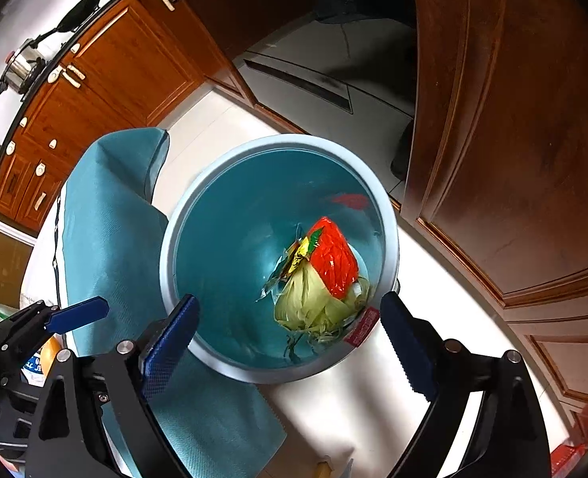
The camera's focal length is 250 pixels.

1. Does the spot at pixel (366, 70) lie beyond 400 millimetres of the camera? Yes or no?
No
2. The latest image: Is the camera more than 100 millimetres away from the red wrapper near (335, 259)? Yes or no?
Yes
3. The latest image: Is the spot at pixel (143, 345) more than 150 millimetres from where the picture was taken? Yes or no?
No
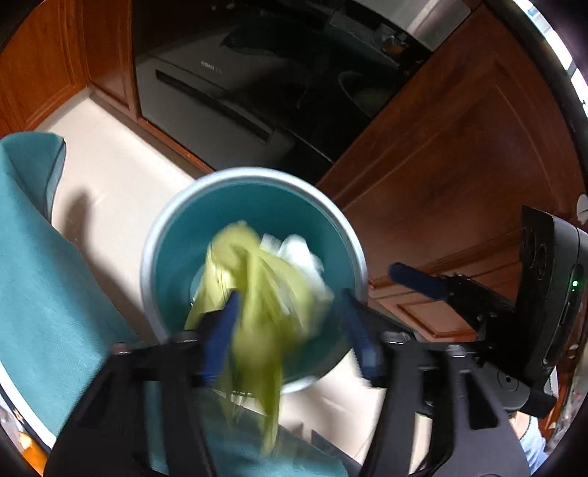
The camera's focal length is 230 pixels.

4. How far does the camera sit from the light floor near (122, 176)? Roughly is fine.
About 588 millimetres
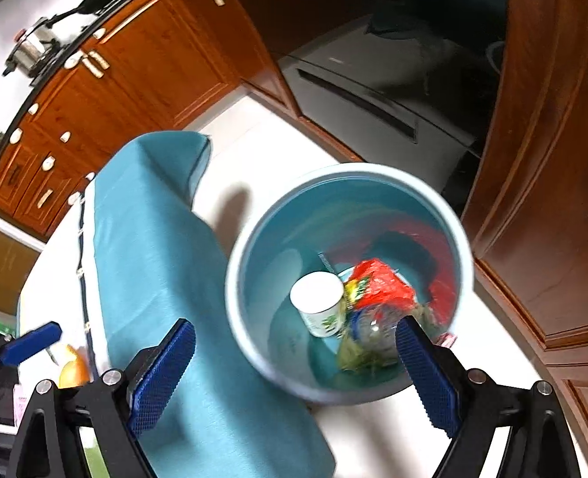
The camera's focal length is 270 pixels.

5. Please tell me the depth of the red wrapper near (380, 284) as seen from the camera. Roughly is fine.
About 371 millimetres
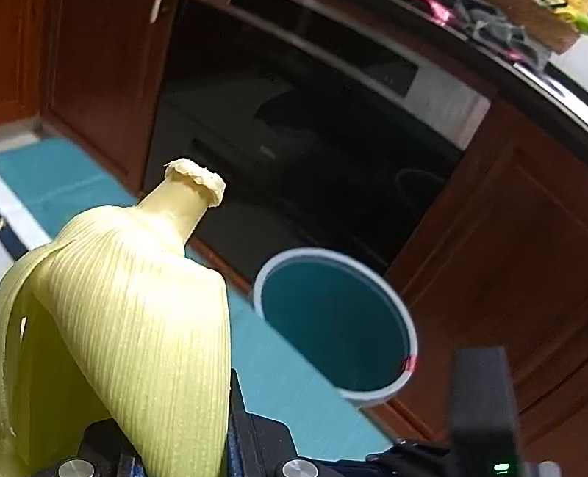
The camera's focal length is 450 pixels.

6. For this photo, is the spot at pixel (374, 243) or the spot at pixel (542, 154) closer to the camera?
The spot at pixel (542, 154)
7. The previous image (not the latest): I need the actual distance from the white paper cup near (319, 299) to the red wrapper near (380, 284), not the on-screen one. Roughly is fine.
About 94 millimetres
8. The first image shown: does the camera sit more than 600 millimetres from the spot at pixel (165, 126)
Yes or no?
Yes
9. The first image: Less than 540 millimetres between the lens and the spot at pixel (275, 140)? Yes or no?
Yes
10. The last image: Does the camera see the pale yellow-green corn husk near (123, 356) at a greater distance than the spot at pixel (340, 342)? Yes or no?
No
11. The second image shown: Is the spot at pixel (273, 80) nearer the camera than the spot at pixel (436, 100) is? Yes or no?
No
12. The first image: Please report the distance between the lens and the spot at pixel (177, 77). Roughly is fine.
About 883 millimetres
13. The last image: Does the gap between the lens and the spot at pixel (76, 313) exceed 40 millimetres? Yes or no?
Yes
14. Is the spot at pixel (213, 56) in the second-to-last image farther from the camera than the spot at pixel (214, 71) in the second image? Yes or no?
Yes
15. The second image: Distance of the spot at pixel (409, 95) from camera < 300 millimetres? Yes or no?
Yes
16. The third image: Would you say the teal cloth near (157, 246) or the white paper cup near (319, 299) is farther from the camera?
The white paper cup
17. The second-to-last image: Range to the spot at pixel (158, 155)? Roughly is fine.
About 432 millimetres
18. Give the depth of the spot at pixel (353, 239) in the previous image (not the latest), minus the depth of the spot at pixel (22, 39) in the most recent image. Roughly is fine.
-625 millimetres
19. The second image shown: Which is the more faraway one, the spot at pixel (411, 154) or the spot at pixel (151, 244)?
The spot at pixel (411, 154)
